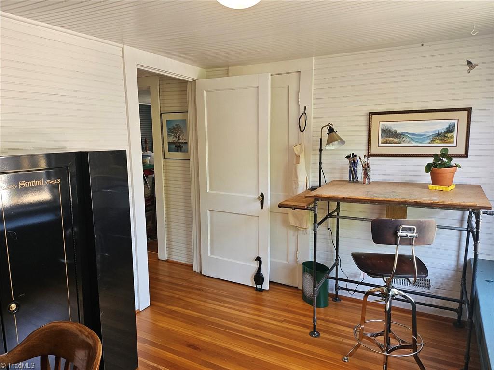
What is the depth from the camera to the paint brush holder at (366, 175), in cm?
274.4
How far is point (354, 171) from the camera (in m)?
2.803
